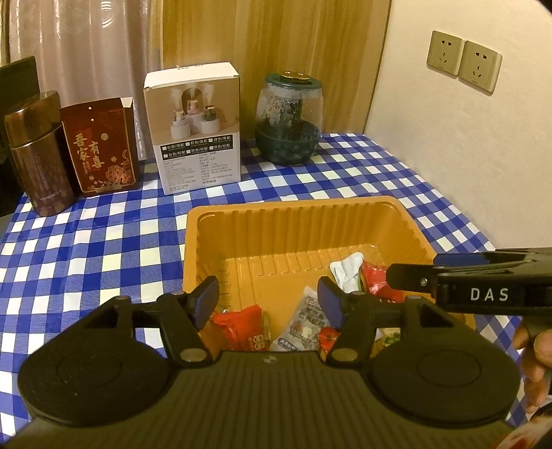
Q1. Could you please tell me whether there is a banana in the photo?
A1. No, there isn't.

Q2. How far from the camera would you say the orange tray at pixel [296, 214] is in cm? Digits only.
A2. 29.8

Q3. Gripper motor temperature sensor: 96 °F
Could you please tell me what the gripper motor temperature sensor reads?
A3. 96 °F

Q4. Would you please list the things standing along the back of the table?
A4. Brown canister, dark red box, cardboard box, clear jar with a dark lid

Q5. How far is the blue-checked counter at pixel [86, 249] from where the picture was taken in cm? Digits only.
A5. 29.0

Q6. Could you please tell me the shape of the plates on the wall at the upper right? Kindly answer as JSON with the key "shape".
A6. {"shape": "square"}

Q7. If I'm looking through this camera, how far away is the spot at pixel [231, 183] in cm? Digits only.
A7. 42.3

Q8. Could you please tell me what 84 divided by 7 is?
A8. 84 divided by 7 is 12.

